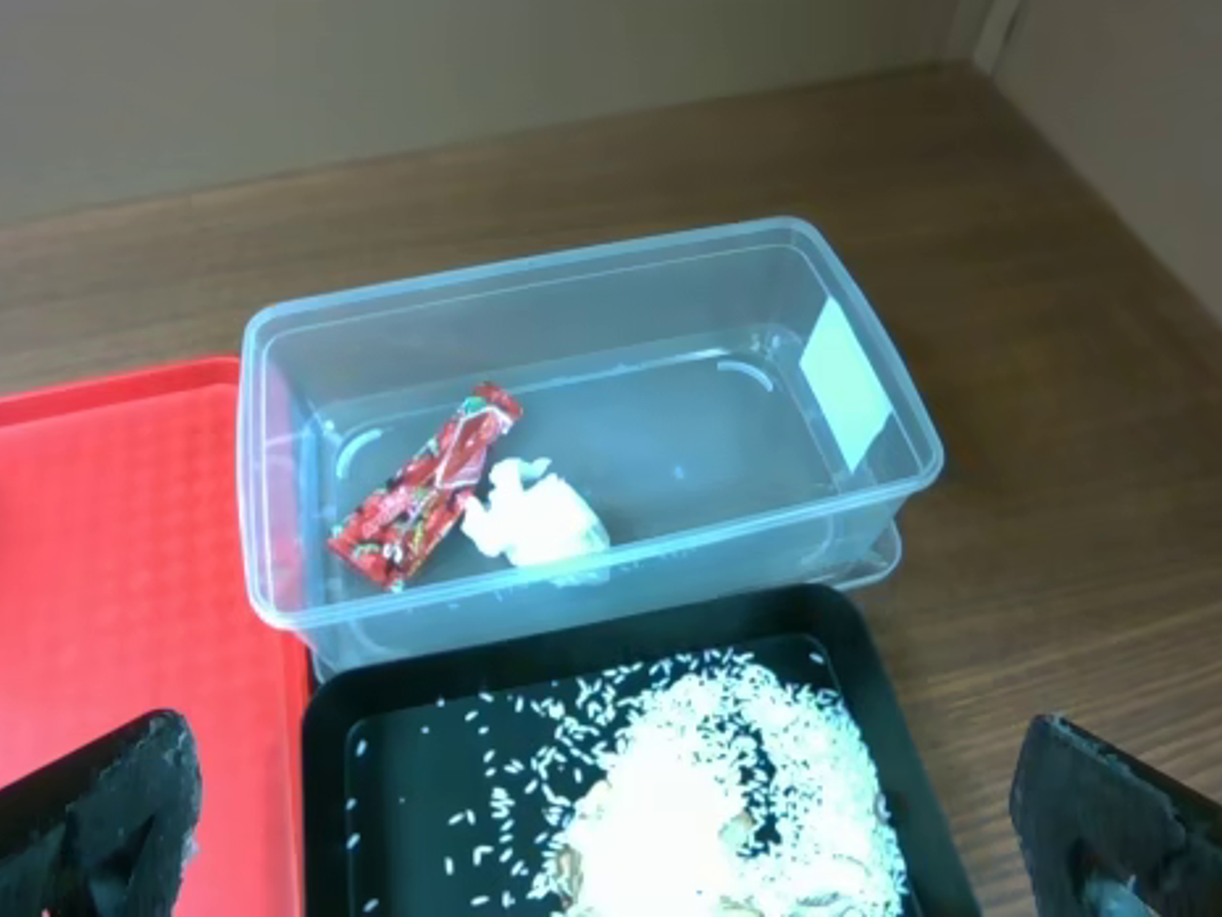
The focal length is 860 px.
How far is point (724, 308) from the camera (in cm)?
51.8
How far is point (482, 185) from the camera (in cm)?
65.0
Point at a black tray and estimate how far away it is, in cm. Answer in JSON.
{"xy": [387, 794], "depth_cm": 39.9}
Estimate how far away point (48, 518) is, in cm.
48.2
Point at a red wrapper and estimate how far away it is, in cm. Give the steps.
Pixel: (398, 524)
Edge pixels: (357, 569), (519, 407)
Apparent size = sqrt((519 - 357)^2 + (569 - 407)^2) = 229 px
True size: about 13.0 cm
Depth = focal length * true size / apparent size = 860 * 13.0 / 229 = 48.8 cm
